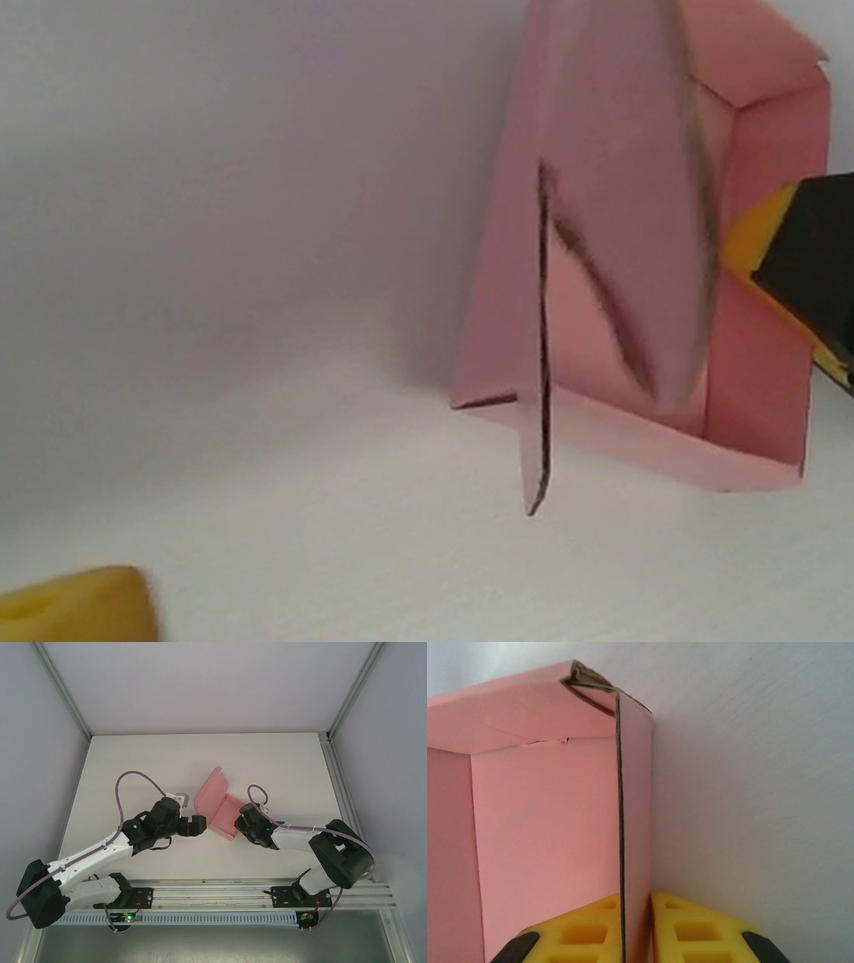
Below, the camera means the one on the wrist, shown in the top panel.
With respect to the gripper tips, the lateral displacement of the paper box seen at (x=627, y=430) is 2.2 centimeters to the right.
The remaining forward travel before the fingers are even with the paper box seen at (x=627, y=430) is 12.3 centimeters.
